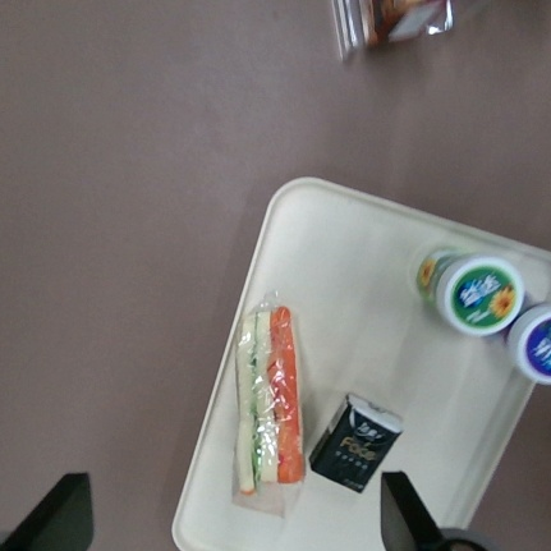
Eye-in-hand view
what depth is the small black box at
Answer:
42.6 cm
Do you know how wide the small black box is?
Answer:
5.6 cm
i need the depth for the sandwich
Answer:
37.7 cm
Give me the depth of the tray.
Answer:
42.1 cm
